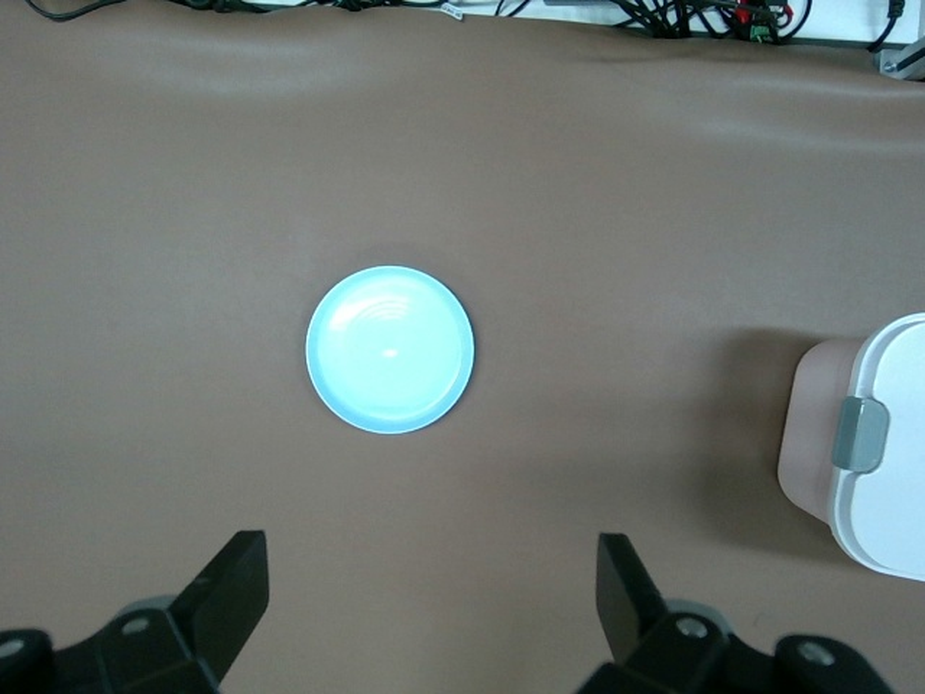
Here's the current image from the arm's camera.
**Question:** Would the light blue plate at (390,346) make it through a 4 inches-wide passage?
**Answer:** no

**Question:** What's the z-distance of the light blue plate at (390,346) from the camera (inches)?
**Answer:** 25.0 inches

